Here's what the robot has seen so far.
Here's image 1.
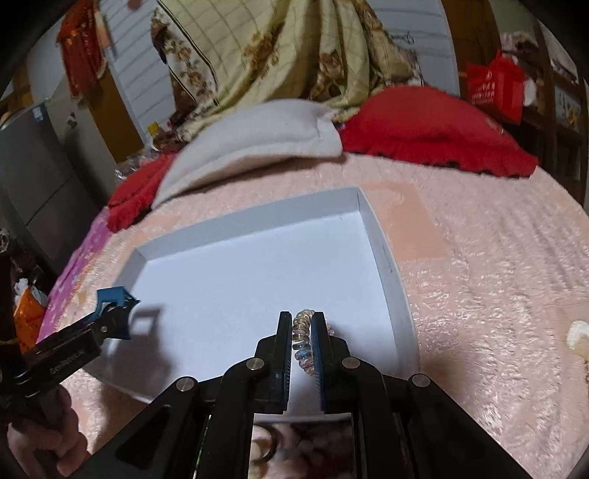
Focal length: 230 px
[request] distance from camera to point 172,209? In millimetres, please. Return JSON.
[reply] {"value_mm": 369}
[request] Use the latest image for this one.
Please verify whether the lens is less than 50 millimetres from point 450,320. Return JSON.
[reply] {"value": false}
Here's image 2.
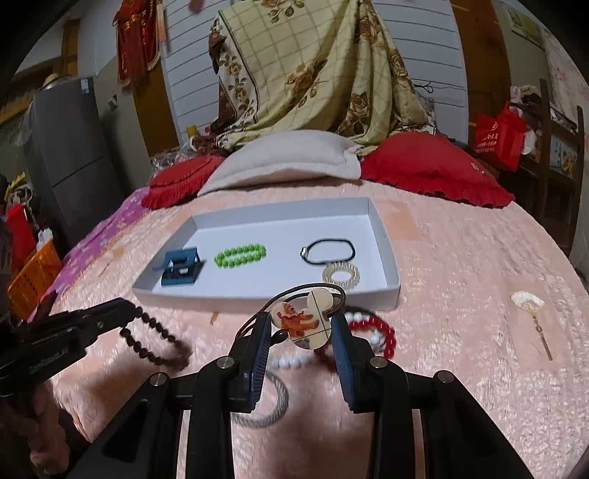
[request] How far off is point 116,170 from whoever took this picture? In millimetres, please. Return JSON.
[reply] {"value_mm": 1264}
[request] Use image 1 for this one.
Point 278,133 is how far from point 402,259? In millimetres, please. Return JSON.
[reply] {"value_mm": 259}
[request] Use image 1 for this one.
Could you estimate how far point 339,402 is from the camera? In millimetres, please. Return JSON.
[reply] {"value_mm": 60}
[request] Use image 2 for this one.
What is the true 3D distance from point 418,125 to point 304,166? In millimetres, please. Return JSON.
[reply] {"value_mm": 715}
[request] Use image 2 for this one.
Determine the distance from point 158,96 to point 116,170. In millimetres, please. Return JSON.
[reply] {"value_mm": 696}
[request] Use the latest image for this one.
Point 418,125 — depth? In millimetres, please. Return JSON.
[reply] {"value_mm": 747}
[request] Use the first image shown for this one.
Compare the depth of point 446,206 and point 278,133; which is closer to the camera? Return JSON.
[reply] {"value": "point 446,206"}
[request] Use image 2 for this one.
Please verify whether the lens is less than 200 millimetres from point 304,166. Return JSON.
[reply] {"value": false}
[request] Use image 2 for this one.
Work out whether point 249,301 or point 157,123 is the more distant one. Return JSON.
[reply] {"value": "point 157,123"}
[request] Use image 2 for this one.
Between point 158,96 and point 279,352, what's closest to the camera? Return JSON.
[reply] {"value": "point 279,352"}
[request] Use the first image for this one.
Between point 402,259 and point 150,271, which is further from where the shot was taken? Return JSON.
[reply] {"value": "point 150,271"}
